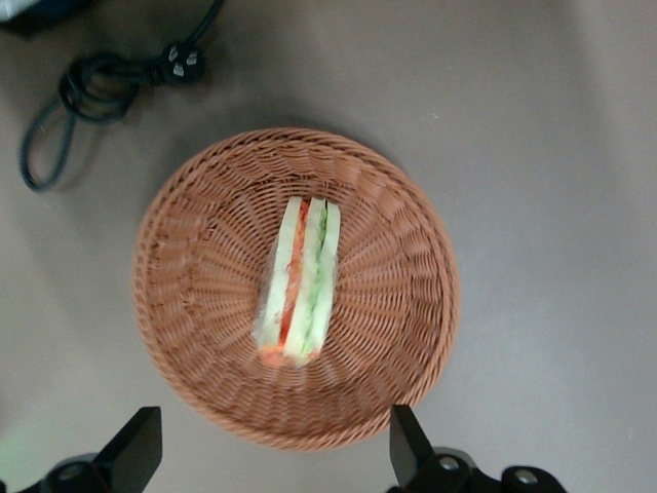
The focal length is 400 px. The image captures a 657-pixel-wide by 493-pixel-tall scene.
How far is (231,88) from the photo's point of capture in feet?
1.211

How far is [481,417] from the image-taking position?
1.338ft

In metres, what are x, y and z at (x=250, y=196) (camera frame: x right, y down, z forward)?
(-0.076, -0.052, 0.376)

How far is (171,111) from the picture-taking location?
1.244ft

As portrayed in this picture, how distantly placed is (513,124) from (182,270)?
336 mm

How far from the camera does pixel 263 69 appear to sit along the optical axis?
36.3cm

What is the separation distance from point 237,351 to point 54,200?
247 mm

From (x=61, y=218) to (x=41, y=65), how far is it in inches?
5.85

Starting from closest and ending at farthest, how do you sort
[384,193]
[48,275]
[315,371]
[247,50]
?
[384,193], [247,50], [315,371], [48,275]

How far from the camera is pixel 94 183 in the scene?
403mm

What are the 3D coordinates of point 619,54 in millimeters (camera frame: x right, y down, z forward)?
(239, -163, 330)

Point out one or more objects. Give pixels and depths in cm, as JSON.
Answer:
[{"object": "sandwich", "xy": [298, 282], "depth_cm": 30.1}, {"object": "plug", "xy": [183, 64], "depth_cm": 34.6}]

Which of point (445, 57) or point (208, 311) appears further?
point (208, 311)

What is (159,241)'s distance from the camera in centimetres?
35.9

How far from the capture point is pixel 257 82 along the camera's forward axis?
365 mm

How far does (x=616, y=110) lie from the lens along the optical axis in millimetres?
338

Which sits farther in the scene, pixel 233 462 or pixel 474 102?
pixel 233 462

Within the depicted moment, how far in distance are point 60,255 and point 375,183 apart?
0.345 meters
